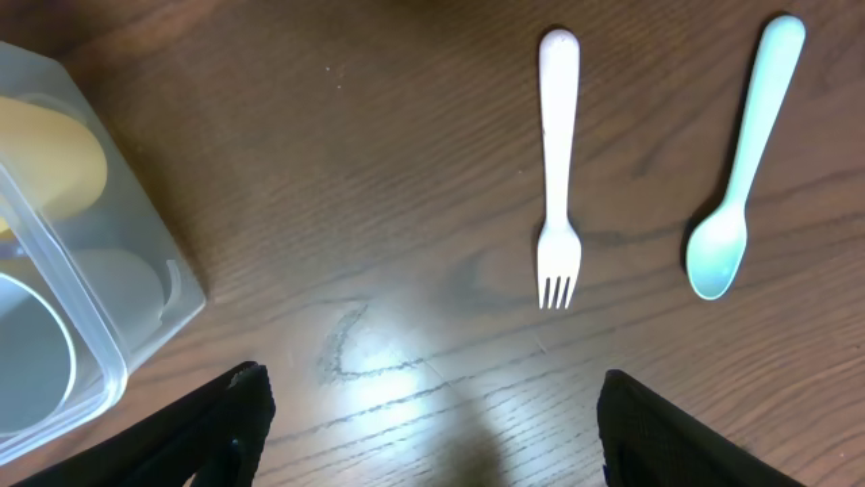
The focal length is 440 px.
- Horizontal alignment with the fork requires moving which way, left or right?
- Right
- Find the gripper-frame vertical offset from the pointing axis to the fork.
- Up by 0.9 centimeters
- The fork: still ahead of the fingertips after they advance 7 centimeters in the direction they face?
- Yes
